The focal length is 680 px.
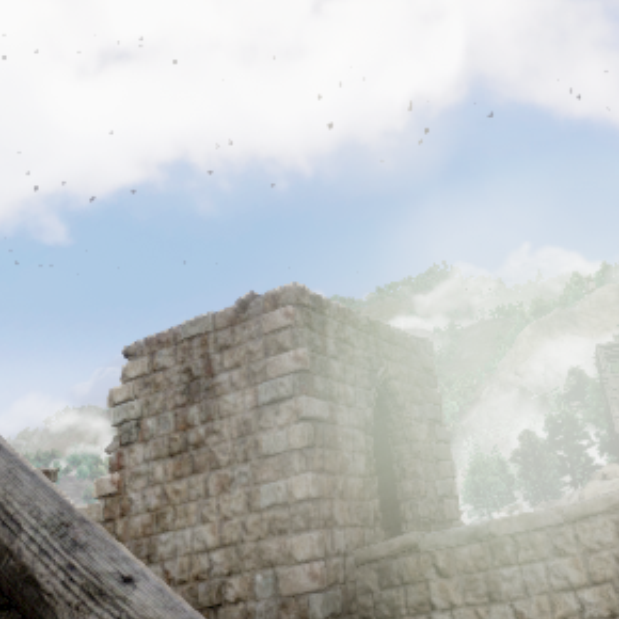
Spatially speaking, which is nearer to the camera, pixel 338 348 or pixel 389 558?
pixel 389 558

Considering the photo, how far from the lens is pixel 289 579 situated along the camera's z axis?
1168cm

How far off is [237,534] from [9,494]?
361 inches

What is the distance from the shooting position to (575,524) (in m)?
10.4

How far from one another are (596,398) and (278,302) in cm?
6339

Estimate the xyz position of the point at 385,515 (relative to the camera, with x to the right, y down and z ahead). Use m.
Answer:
(1.97, 4.73, 17.09)

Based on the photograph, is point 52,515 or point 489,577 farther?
point 489,577

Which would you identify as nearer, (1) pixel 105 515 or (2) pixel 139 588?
(2) pixel 139 588

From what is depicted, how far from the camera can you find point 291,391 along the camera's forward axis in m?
12.5

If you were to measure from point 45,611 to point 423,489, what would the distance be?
1246 centimetres

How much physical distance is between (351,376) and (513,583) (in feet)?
15.6

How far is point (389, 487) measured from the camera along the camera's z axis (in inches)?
676

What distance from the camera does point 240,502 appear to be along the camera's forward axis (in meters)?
12.7

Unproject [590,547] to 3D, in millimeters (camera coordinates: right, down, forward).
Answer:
(4183, 3449, 10198)

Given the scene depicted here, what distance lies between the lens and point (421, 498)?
1491 centimetres

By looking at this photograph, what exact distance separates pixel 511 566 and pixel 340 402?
4.13m

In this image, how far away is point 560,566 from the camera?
1040cm

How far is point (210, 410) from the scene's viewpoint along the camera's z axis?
13.5 m

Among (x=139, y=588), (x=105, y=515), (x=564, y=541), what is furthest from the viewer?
(x=105, y=515)

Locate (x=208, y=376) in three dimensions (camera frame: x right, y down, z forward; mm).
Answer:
(-1747, 1160, 13759)

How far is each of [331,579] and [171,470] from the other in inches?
145

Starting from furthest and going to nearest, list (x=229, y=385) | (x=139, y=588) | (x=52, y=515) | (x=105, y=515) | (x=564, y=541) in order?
(x=105, y=515) > (x=229, y=385) > (x=564, y=541) > (x=52, y=515) > (x=139, y=588)

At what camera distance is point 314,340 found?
13156 mm
